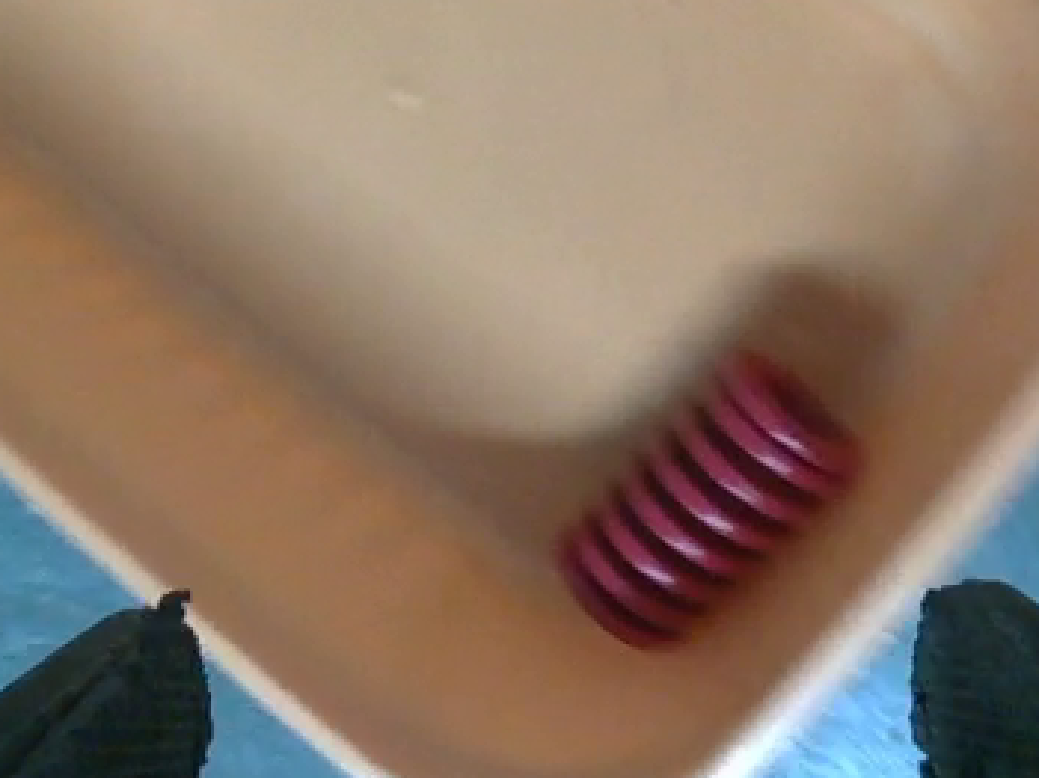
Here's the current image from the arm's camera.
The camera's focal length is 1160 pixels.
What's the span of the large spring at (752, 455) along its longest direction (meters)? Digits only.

0.058

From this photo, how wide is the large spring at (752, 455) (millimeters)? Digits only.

28

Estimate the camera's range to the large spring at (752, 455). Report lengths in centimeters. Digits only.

20.6

